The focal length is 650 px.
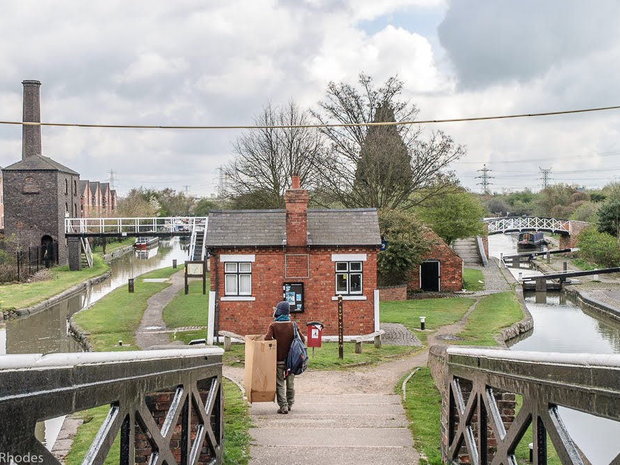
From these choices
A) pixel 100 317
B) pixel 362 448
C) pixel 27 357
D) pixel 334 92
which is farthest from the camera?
pixel 334 92

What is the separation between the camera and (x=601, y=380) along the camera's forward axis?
2.69 metres

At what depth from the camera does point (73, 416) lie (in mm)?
10755

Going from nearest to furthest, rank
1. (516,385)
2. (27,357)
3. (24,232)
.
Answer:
(27,357), (516,385), (24,232)

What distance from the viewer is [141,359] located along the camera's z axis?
3794 mm

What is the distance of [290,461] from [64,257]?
45627 millimetres

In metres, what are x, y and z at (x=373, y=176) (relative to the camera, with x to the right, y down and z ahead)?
(3.39, -3.00, 34.80)

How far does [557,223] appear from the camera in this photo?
62.8m

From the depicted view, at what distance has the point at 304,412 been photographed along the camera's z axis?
357 inches

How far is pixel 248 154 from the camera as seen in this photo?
4208 cm

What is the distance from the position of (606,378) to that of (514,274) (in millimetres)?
39465

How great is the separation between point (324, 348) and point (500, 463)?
43.6 ft

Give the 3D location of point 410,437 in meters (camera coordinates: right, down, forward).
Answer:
(1.19, 2.43, 7.70)

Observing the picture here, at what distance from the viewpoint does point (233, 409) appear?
9037 millimetres

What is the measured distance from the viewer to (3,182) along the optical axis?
4668 centimetres

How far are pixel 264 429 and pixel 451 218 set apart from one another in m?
33.2

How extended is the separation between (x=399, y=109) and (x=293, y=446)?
33.4 m

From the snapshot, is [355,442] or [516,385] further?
[355,442]

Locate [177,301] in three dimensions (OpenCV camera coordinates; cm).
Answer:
(-582, 305, 2850)

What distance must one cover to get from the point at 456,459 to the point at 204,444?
7.65 feet

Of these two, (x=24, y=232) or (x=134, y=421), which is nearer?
(x=134, y=421)

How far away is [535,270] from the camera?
4437 cm
